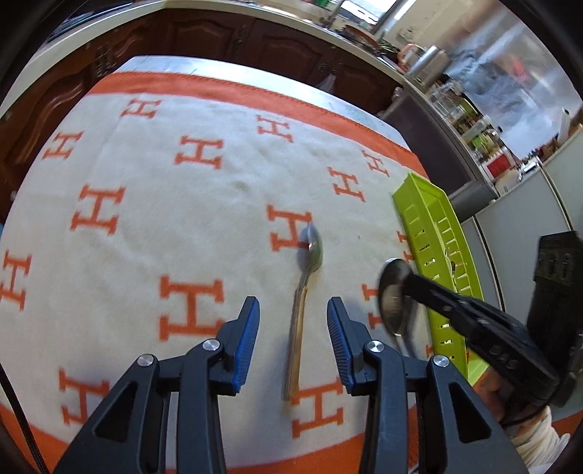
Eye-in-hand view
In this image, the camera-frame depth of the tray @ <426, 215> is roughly 0.245 m.
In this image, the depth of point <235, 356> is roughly 0.075 m.
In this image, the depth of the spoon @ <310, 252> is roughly 0.194 m.
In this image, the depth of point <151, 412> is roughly 0.047 m.
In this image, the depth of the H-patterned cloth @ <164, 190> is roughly 0.163 m.
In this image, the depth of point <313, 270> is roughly 0.190 m.
